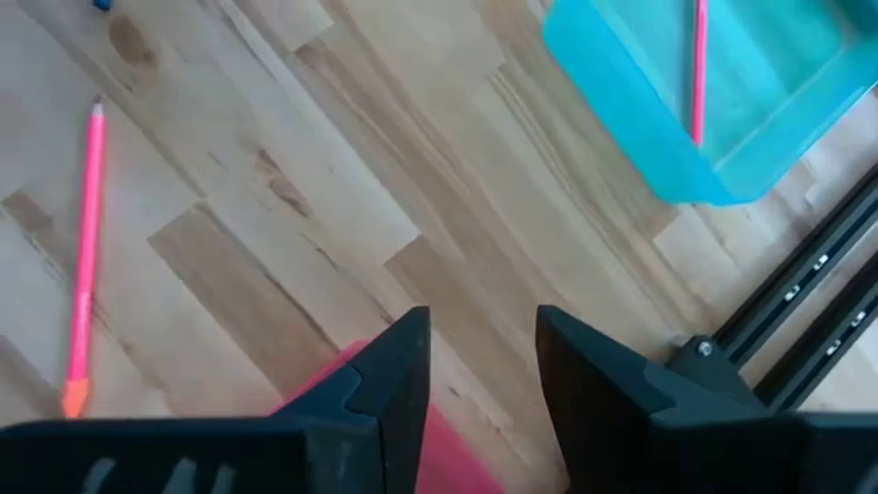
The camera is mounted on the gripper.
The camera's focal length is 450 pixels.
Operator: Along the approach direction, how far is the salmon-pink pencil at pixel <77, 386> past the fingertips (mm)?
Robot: Around 109 mm.
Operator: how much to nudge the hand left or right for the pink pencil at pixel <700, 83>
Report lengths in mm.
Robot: 187 mm right.
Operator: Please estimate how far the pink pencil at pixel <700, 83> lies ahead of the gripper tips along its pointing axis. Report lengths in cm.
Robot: Around 28 cm.
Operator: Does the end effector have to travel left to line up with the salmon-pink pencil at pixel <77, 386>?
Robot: Yes.
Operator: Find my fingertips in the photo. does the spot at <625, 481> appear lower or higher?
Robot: Lower.
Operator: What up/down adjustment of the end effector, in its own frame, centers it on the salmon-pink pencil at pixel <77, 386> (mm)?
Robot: 104 mm down.
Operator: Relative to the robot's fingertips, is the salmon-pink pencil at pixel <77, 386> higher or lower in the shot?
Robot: Lower.
